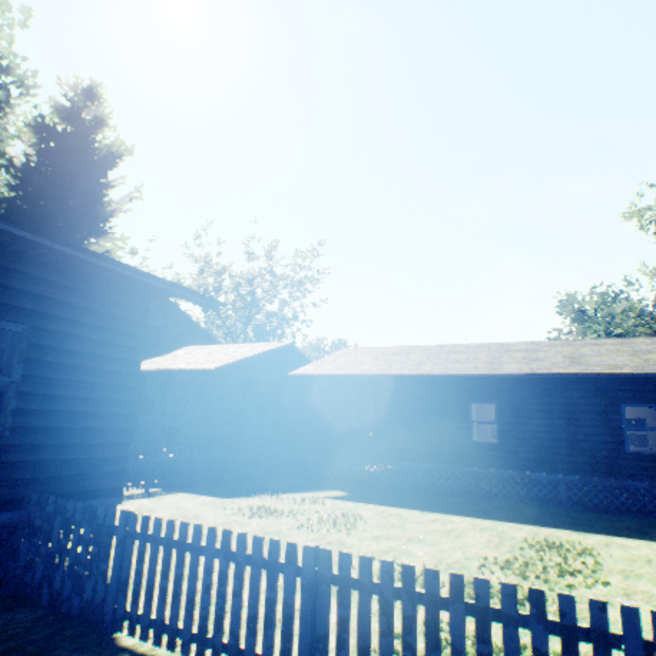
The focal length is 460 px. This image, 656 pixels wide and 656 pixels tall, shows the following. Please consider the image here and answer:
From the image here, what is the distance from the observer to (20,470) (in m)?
6.27

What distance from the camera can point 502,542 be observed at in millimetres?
10817

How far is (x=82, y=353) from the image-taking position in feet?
23.5

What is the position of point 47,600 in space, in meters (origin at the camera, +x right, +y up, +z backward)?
(-3.48, -3.37, -5.73)

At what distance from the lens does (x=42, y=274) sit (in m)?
6.61

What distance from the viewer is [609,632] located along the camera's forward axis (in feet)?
10.9

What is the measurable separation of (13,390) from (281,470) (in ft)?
57.4

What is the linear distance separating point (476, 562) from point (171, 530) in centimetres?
640

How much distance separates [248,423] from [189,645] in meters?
27.4

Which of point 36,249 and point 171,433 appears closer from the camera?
point 36,249

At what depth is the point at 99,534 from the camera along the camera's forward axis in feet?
18.3

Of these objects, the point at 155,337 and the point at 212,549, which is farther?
the point at 155,337

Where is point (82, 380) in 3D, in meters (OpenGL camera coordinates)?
(-3.88, -0.82, -7.15)

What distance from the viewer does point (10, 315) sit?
20.3 feet

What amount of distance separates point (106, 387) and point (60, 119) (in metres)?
15.3

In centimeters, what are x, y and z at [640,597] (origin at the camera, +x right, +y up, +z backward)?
(490, -423, -758)

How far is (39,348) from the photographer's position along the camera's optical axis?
21.5 feet

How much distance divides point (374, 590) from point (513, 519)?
1135cm

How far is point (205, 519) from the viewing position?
37.5ft

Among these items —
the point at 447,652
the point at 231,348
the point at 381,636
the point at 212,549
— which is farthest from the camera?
the point at 231,348

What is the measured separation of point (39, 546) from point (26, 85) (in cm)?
2096

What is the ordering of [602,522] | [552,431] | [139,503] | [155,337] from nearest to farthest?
[139,503], [602,522], [552,431], [155,337]

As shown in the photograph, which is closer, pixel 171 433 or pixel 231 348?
pixel 171 433
